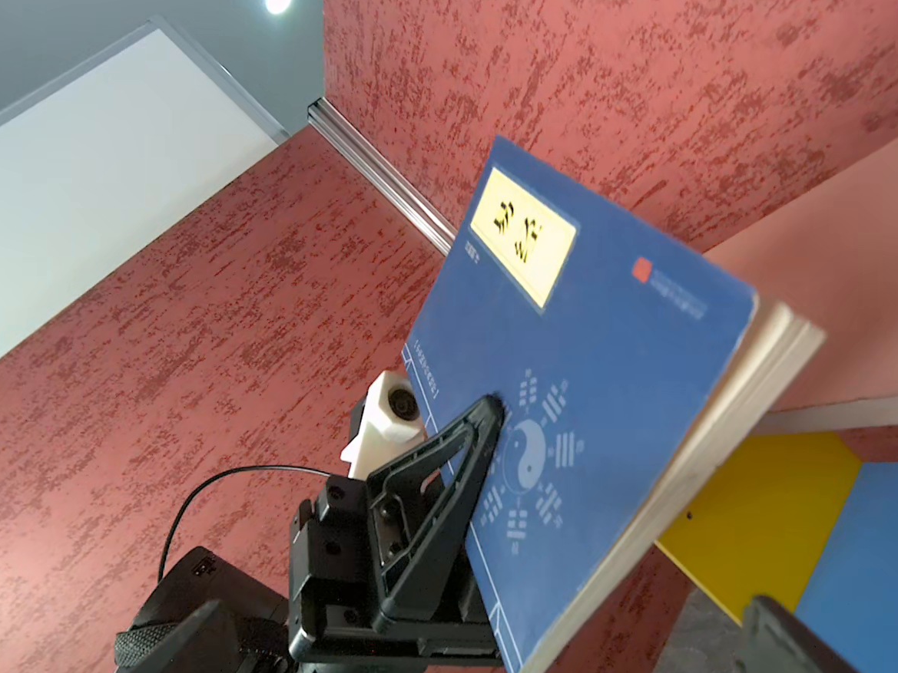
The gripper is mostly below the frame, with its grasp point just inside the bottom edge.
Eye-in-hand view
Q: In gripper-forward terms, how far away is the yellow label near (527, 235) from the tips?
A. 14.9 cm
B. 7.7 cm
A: A
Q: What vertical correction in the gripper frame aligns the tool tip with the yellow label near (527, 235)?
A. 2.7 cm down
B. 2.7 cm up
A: B
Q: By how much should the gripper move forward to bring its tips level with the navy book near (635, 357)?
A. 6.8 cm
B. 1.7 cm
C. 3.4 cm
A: A
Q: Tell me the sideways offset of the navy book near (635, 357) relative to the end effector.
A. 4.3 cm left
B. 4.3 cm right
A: B
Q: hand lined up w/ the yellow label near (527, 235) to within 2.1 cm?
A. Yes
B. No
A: B
